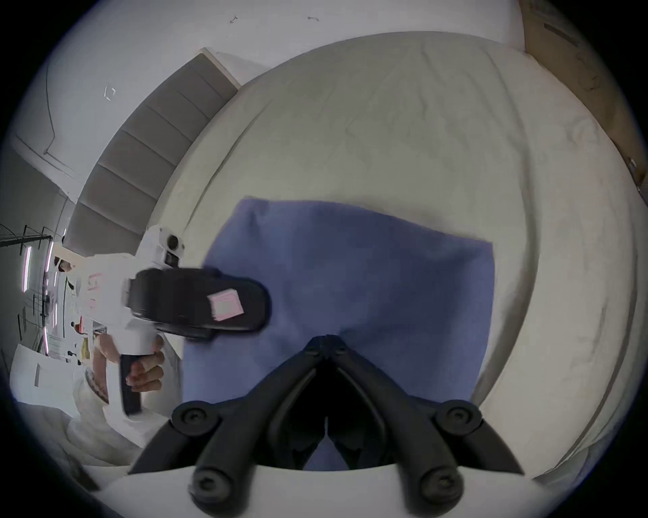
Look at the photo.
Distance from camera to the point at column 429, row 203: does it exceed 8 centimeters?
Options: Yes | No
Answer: Yes
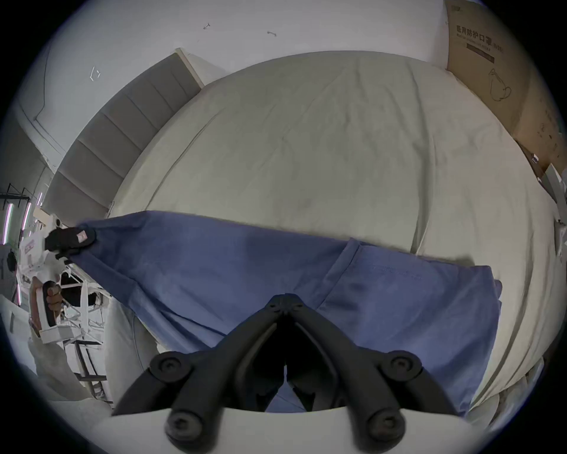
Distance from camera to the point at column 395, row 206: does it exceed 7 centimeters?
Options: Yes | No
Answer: Yes
